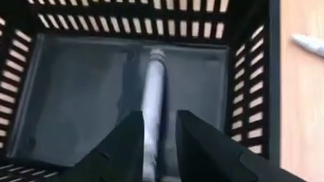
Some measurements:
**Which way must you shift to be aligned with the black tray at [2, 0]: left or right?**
left

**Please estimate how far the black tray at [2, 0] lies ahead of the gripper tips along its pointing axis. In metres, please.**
approx. 0.082 metres

